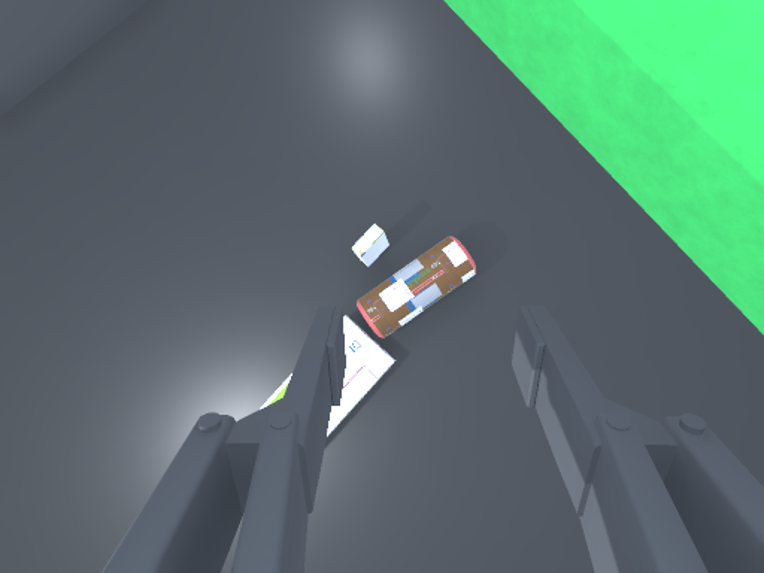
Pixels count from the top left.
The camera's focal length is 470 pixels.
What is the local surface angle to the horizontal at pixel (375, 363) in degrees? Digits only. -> 0
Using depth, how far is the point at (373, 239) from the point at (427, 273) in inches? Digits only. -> 3
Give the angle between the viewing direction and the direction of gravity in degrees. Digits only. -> 10
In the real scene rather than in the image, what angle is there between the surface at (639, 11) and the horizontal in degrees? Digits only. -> 90
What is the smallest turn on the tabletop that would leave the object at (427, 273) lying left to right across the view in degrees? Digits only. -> 35
